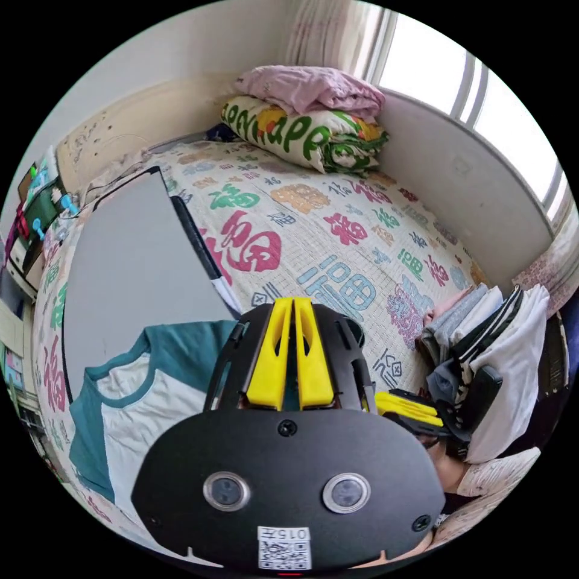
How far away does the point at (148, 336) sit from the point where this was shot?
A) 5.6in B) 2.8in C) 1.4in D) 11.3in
D
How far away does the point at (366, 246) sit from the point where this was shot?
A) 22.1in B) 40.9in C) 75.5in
A
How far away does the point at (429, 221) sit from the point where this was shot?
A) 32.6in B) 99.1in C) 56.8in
A
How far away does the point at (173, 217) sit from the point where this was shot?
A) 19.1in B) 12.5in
A
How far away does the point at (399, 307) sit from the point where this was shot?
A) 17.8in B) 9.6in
A
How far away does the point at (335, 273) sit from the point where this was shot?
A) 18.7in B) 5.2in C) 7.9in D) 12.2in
A
